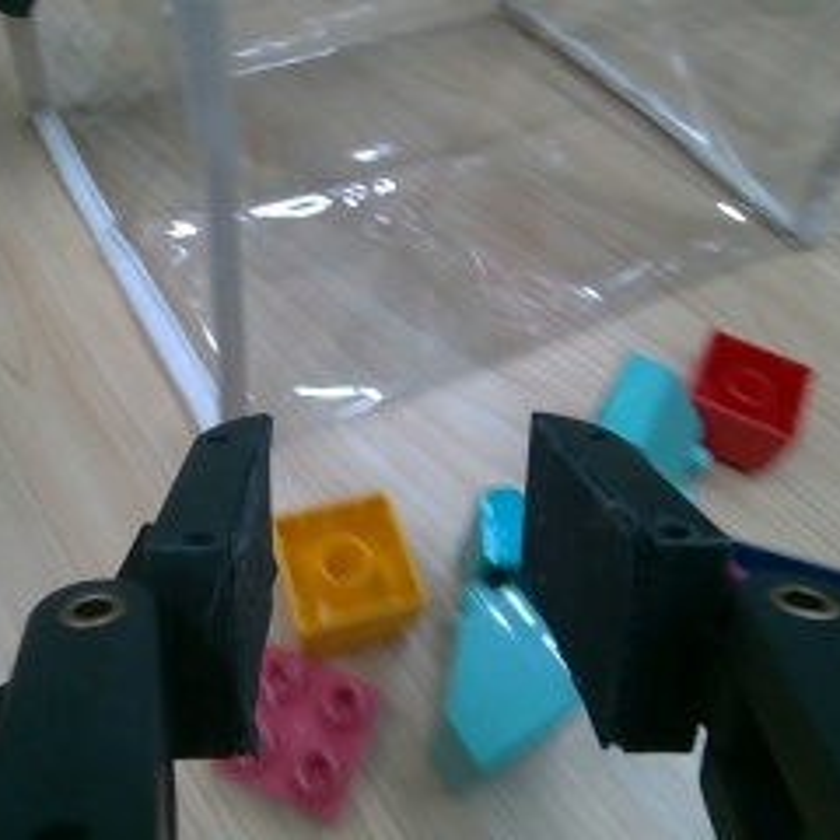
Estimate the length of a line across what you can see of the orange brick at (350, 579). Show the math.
True size ≈ 3.5 cm
Opposite edges: (332, 505), (367, 644)
Size in the image = √((367 - 332)² + (644 - 505)²) = 143 px
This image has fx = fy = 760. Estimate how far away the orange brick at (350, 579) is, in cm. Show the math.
Distance from the camera = focal length · true size / size in the image = 760 · 3.5 / 143 = 18.6 cm
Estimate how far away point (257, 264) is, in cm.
27.5
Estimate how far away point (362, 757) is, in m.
0.181
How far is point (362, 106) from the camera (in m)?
0.334
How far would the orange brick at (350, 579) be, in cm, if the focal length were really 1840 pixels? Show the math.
Distance from the camera = focal length · true size / size in the image = 1840 · 3.5 / 143 = 45.0 cm
